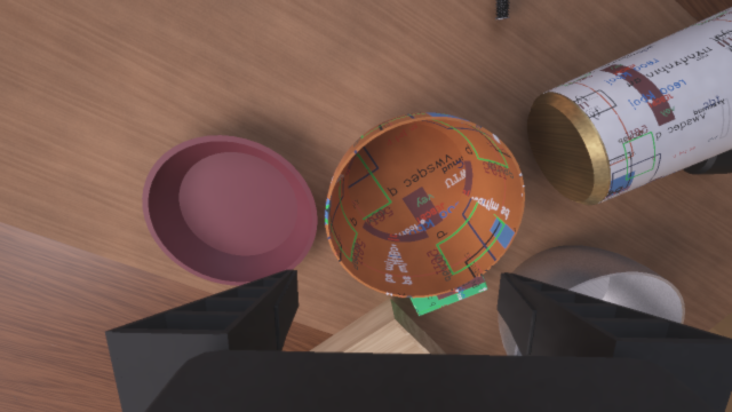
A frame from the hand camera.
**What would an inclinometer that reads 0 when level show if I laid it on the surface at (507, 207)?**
84 degrees

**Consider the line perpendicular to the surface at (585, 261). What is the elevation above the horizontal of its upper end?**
7 degrees

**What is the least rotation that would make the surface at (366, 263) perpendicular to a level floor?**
9 degrees

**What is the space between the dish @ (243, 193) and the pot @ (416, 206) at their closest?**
1.2 centimeters

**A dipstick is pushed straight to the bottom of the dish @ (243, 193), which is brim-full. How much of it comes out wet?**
1.5 centimeters

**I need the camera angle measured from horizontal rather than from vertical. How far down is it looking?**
64 degrees

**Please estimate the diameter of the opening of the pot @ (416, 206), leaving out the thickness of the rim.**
10.1 centimeters

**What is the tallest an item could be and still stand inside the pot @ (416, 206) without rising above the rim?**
5.0 centimeters

